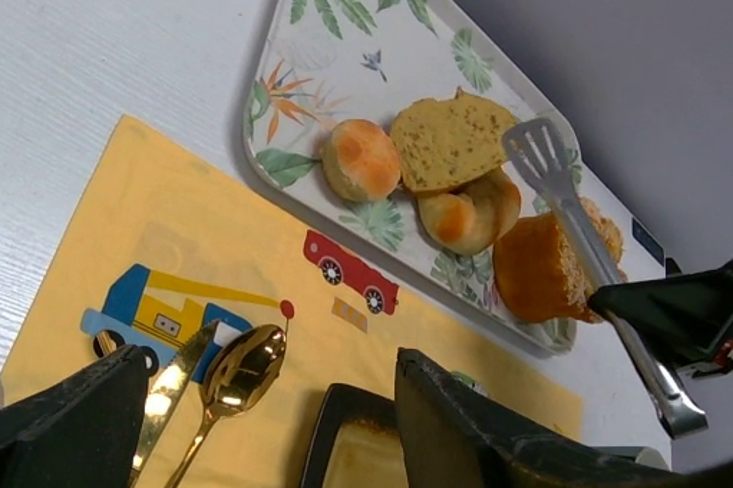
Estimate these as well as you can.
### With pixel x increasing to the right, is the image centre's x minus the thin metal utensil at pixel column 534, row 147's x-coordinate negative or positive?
Negative.

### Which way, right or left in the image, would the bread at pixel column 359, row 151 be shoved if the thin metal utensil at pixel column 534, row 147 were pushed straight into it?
Left.

